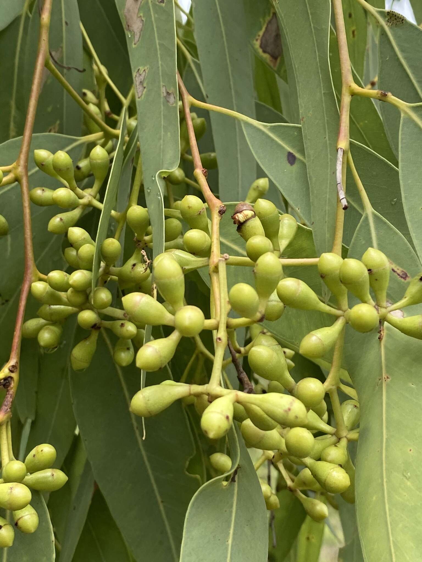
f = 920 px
Question: As seen in the photo, which lies farther from the camera: the pale green fruit capsule located at <278, 407> or the narrow lanceolate leaf located at <109, 202>?
Answer: the narrow lanceolate leaf

Question: how big is the pale green fruit capsule located at <278, 407> lengthwise
(Unit: m)
Answer: 0.014 m

Question: Measure longest side of the green flower bud located at <300, 296>. (Unit: m)
Answer: 0.014 m

Question: Planning a pinch grasp on the green flower bud located at <300, 296>: how wide is it? (Unit: m)
Answer: 0.006 m

Question: How much jaw opening does the pale green fruit capsule located at <278, 407> require? (Unit: m)
Answer: 0.006 m

